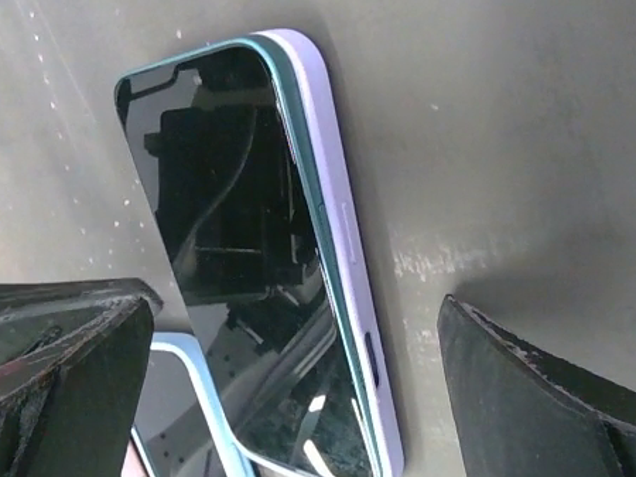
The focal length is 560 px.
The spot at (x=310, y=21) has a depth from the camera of 147 millimetres.
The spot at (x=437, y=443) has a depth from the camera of 171 millimetres.
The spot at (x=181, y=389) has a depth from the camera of 235 millimetres.
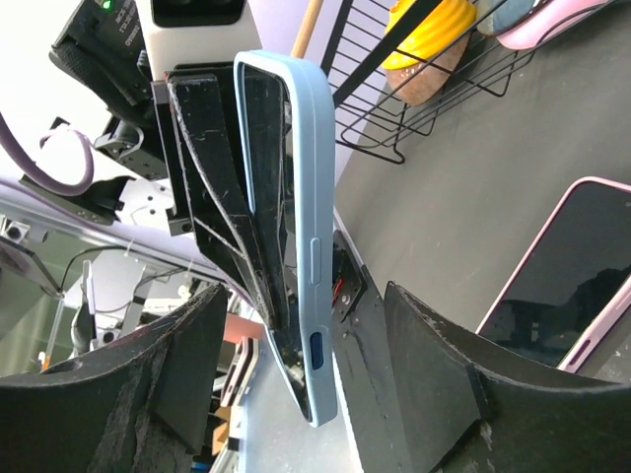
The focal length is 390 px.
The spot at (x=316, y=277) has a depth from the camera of 124 millimetres.
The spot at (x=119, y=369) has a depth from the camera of 71 millimetres.
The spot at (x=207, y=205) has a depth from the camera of 214 millimetres.
